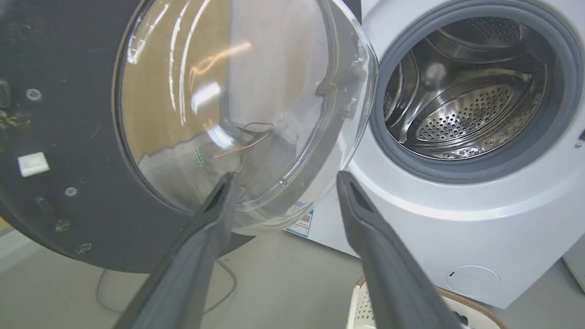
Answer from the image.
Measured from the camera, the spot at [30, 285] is 0.529 meters away.
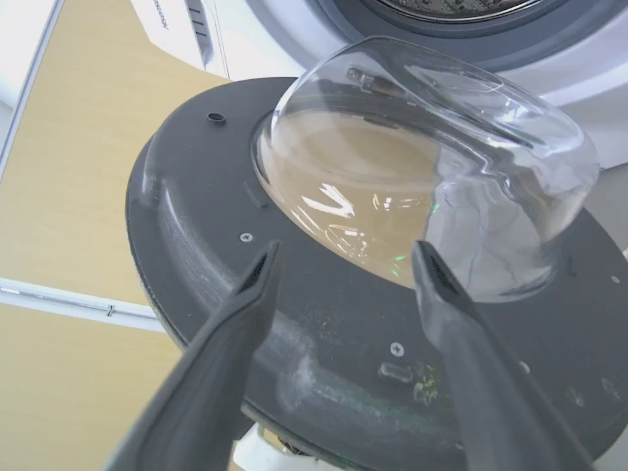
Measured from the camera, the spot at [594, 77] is 0.353 meters away.
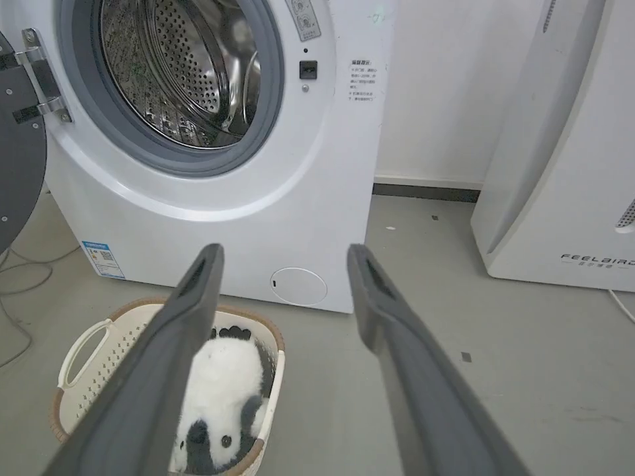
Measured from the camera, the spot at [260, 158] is 0.492 meters away.
